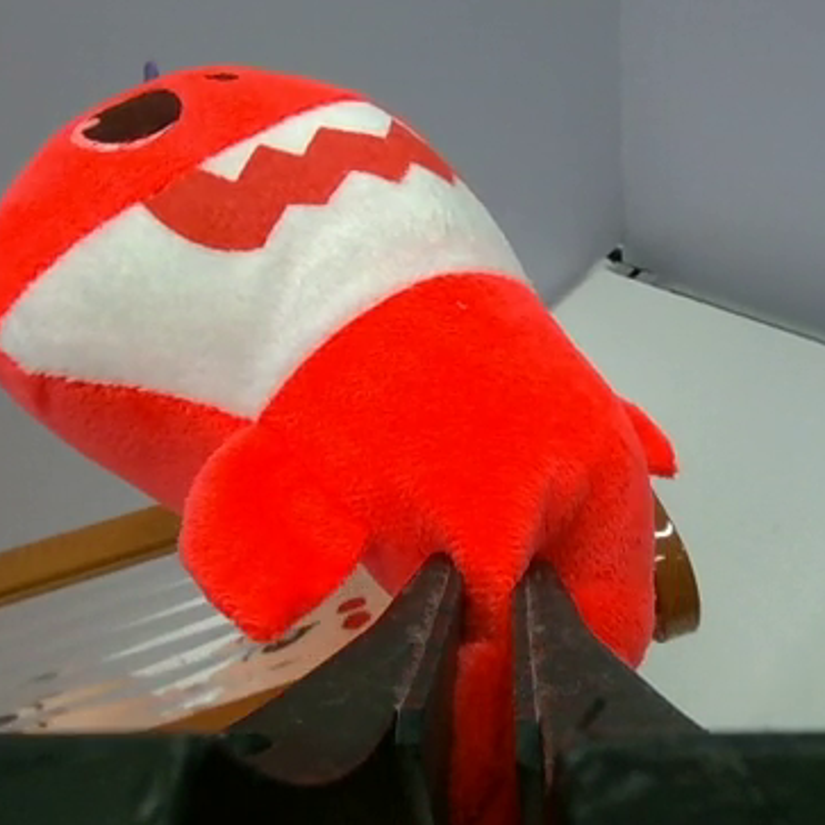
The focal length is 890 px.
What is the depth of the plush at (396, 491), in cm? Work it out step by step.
Physical size ≈ 7.6 cm
Endpoints: (234, 619), (578, 350)
Size in the image = √((578 − 234)² + (619 − 350)²) = 437 px
Depth = focal length × physical size ÷ size in the image = 890 × 7.6 ÷ 437 = 15.5 cm
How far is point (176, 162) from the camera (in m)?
0.171
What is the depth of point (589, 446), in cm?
15.1
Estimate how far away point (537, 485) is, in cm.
14.0
